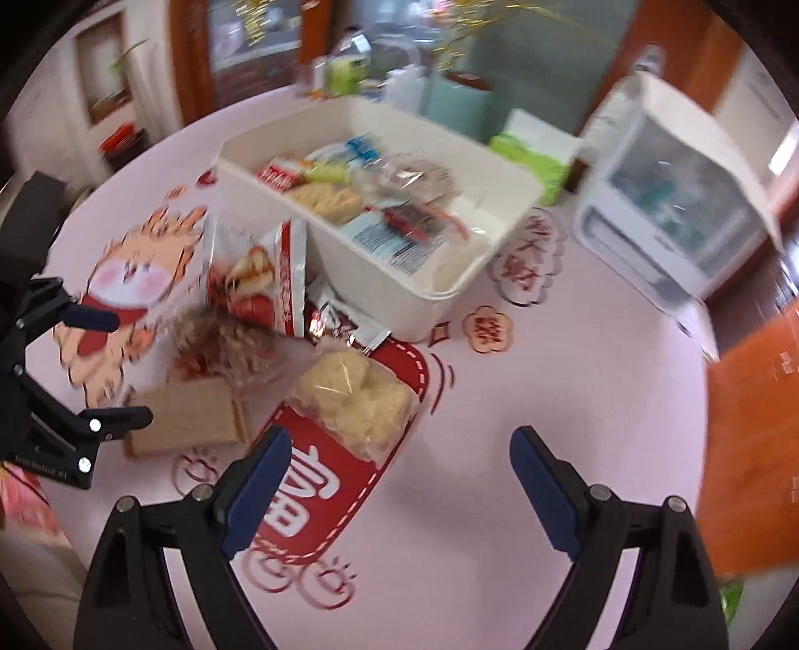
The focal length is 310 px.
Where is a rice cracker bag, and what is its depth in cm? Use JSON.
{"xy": [355, 400], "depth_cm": 20.3}
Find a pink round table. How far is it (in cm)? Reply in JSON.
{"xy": [550, 380], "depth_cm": 27.2}
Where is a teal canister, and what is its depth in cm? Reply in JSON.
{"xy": [457, 105], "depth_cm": 38.2}
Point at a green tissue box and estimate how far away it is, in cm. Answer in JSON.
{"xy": [535, 155], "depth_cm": 37.5}
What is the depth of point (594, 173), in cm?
34.5
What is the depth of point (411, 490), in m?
0.210
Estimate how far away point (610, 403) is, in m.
0.272
